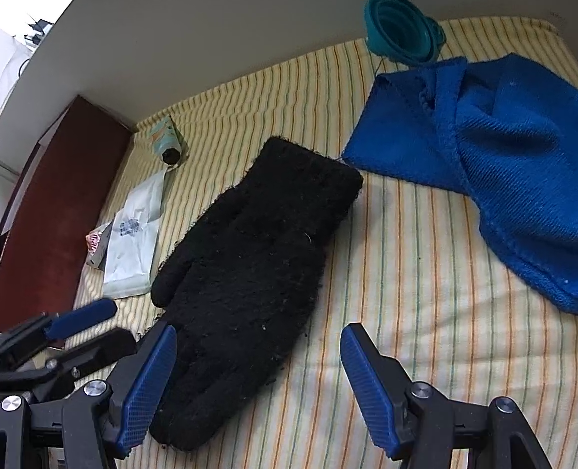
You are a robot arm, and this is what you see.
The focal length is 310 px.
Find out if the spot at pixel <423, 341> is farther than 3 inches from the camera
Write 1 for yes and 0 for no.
1
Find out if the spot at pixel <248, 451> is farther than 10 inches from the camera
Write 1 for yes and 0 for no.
0
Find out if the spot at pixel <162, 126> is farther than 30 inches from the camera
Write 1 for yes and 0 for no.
0
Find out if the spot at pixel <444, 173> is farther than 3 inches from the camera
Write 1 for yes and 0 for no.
1
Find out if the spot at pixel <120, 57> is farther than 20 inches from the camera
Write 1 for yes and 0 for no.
0
